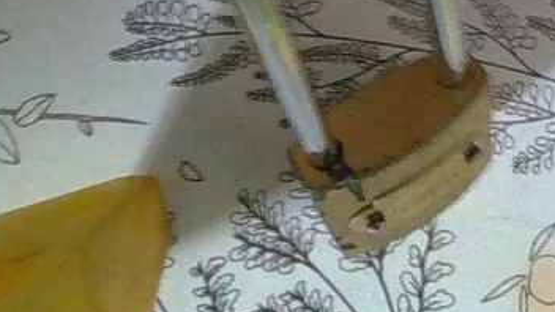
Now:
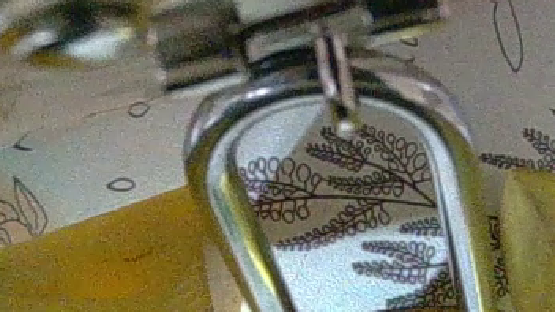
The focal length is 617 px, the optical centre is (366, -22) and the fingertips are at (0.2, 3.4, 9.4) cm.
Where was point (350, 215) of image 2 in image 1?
[242, 48]
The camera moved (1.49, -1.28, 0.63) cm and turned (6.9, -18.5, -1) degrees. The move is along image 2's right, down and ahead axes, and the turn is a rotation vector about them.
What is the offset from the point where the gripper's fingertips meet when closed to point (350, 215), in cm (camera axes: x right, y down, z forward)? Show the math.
Same point in image 1: (242, 48)
Lens distortion: small
With the camera's turn undone = (242, 48) rotated by (-6.9, 18.5, 1) degrees = (441, 123)
Parallax in y = 123 - 215 = -92 px
Pixels from centre = 123 - (-22) = 145 px
Depth = (focal length * move down - pixels from centre * move ahead) / parallax = (617 * (-1.28) - 145 * 0.63) / (-92) = (-789.76 - 91.35) / (-92) = -881.11 / (-92) = 9.6 cm
Right of the camera = (x - centre x) * depth / focal length = (350 - 366) * 9.6 / 617 = -0.2 cm
Down from the camera = (y - centre y) * depth / focal length = (215 - (-22)) * 9.6 / 617 = 3.7 cm
From the fingertips = (right, down, depth) - fingertips = (-0.2, 3.7, 9.6) - (0.2, 3.4, 9.4) = (-0.4, 0.3, 0.2) cm
Between the fingers? yes
